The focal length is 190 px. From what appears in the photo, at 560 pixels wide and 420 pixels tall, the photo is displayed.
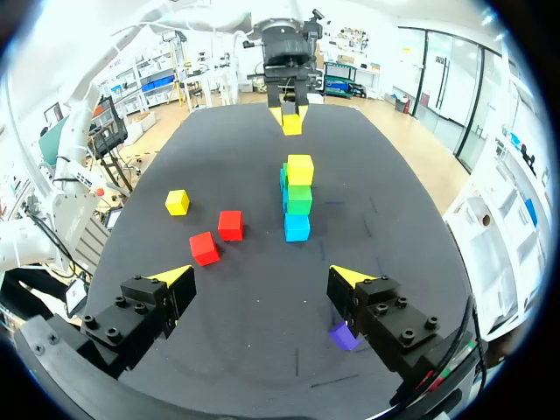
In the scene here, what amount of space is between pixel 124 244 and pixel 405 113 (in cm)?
508.7

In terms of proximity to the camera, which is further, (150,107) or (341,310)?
(150,107)

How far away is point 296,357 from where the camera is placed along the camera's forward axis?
15.0cm

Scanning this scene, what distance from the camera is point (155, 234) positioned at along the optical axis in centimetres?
26.5

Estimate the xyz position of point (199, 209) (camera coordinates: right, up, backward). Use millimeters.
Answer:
(-116, -11, -300)

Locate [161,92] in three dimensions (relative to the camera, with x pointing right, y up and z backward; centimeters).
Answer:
(-258.4, 270.8, -335.9)

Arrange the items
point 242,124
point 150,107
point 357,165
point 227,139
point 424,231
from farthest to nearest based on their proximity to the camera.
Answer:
1. point 150,107
2. point 242,124
3. point 227,139
4. point 357,165
5. point 424,231

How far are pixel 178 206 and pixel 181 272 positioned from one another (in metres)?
0.21

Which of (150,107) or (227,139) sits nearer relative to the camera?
(227,139)

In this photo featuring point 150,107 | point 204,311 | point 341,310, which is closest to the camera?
point 341,310

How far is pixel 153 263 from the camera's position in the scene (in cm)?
22.9

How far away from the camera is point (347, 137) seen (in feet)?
1.50

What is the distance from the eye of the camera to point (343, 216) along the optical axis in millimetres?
281

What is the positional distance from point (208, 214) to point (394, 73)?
18.562ft

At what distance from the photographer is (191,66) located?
1731 millimetres

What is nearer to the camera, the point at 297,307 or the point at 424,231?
the point at 297,307

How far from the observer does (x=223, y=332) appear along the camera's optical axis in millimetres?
171

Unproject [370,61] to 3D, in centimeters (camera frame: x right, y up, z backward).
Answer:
(256.4, 352.8, -303.2)

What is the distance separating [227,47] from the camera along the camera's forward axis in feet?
8.69

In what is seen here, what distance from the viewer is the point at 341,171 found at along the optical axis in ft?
1.17

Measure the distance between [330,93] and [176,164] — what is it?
159.57 inches

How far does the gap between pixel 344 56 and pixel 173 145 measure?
4629 millimetres

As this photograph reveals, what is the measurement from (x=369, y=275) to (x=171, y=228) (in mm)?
307
